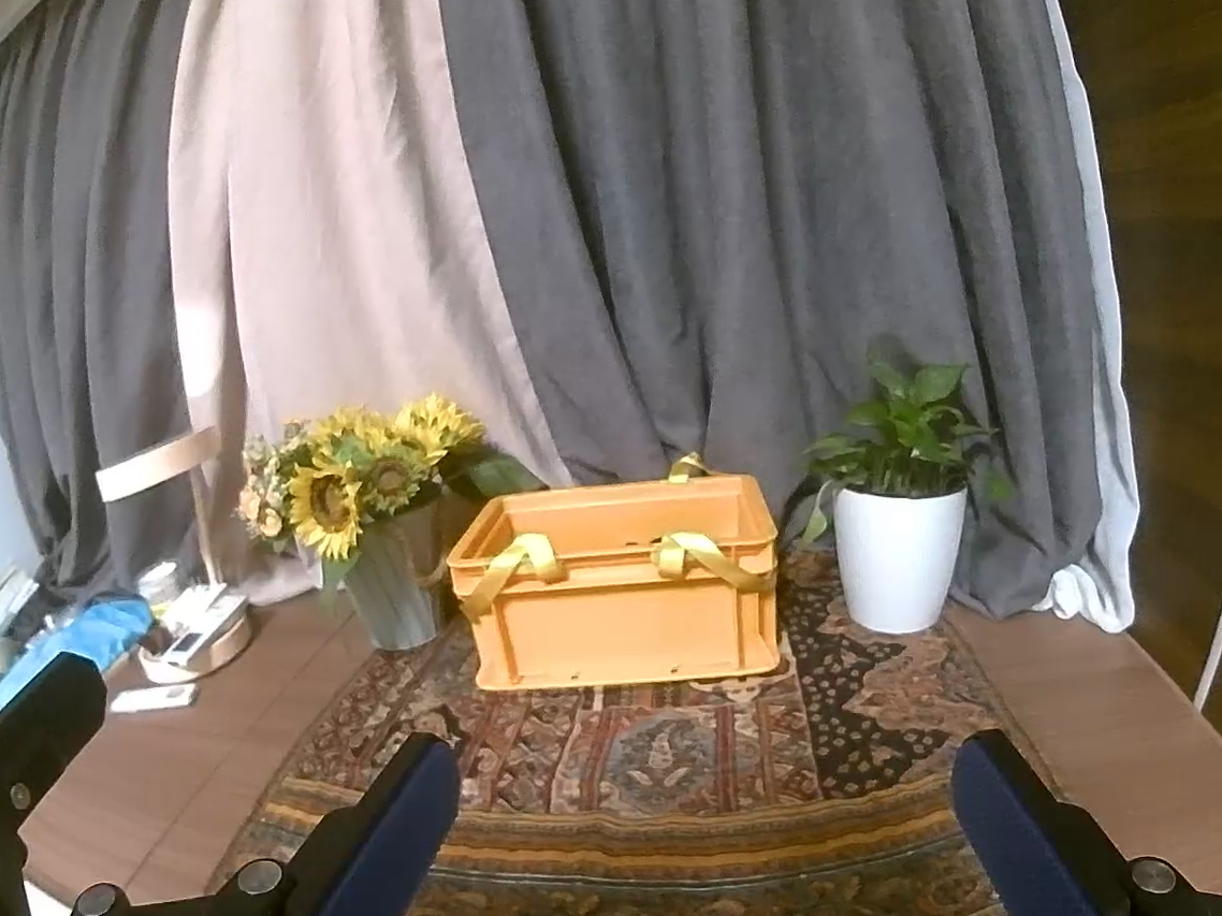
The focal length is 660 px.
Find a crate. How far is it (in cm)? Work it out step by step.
Position in the image: (626, 584)
Endpoints: (453, 594), (777, 573)
Span in the image = sqrt((777 - 453)**2 + (594 - 573)**2) = 325 px
Real span ~ 28.7 cm
Distance from the camera = focal length * real span / span in the image = 660 * 28.7 / 325 = 58.3 cm
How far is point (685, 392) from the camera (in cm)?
75.0
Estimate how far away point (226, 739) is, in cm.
53.4
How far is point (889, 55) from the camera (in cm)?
51.7
